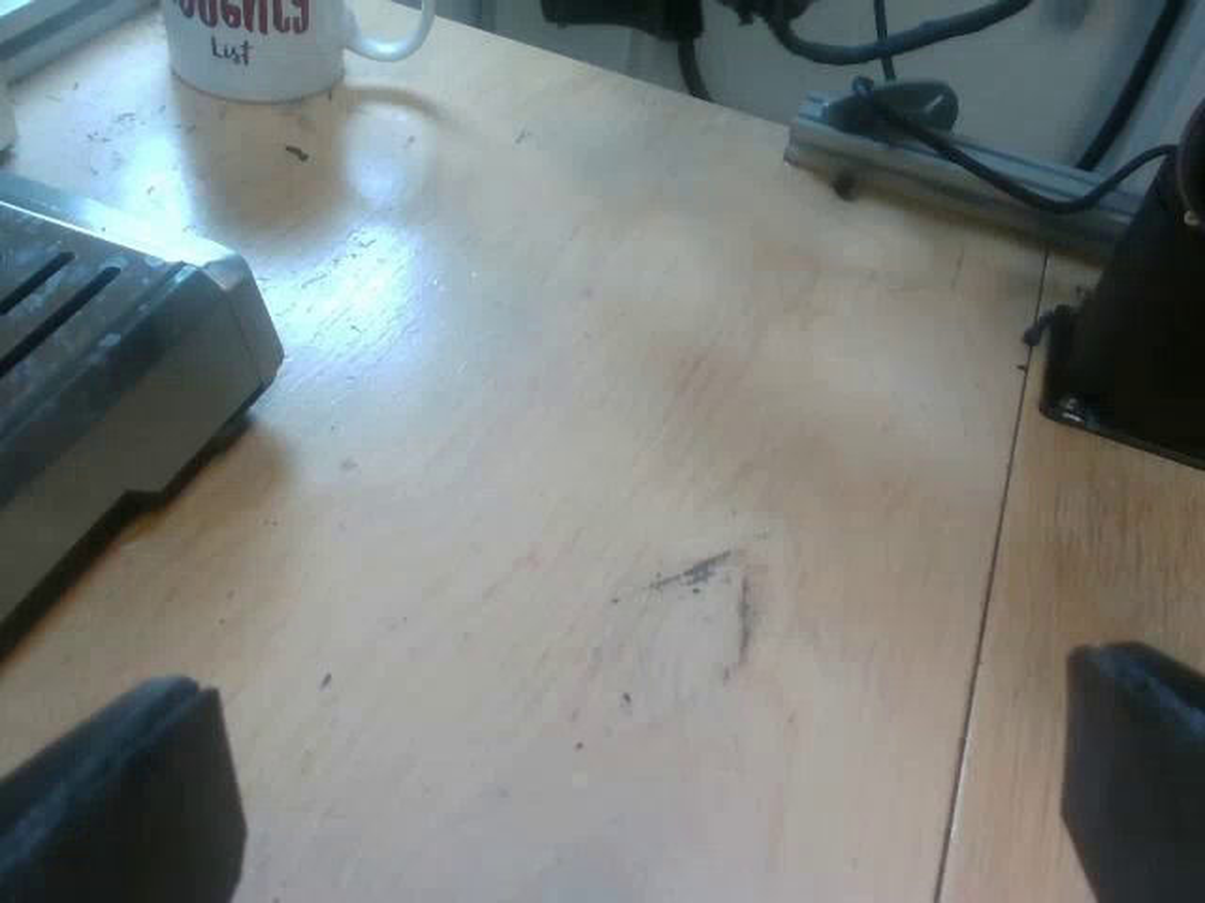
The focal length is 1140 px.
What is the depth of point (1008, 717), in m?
0.347
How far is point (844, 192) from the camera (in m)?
0.551
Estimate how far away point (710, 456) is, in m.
0.407
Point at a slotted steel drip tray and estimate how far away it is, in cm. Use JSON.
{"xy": [140, 343], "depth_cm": 32.4}
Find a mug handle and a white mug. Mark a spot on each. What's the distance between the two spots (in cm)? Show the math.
Mug handle: pixel (386, 51), depth ≈ 55.4 cm
White mug: pixel (236, 47), depth ≈ 51.2 cm
Gap in the image plane ≈ 6.0 cm
Depth gap = 55.4 - 51.2 = 4.2 cm
Total distance = √(gap in the image plane² + depth gap²) = √(6.0² + 4.2²) = 7.3 cm
